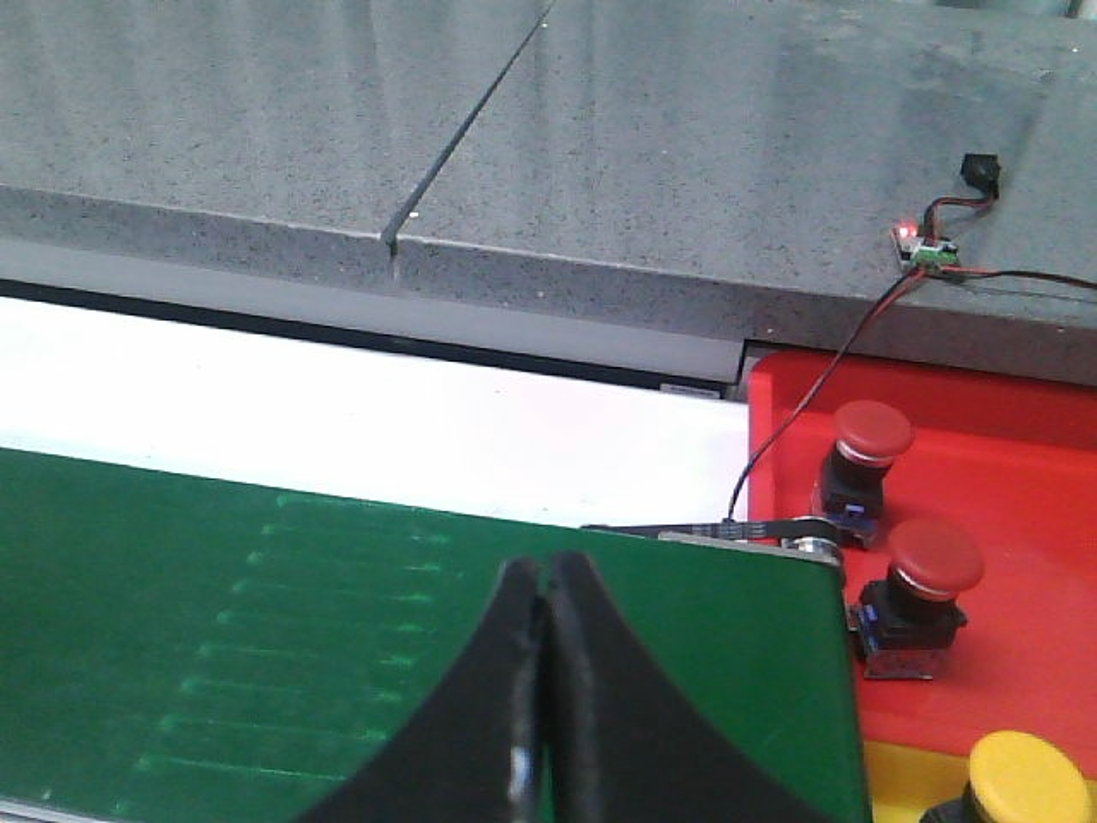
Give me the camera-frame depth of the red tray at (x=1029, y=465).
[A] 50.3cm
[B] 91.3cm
[A] 50.3cm

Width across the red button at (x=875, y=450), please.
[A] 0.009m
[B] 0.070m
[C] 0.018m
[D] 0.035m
[D] 0.035m

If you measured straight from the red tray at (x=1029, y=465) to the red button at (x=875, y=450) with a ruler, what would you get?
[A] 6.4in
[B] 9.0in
[A] 6.4in

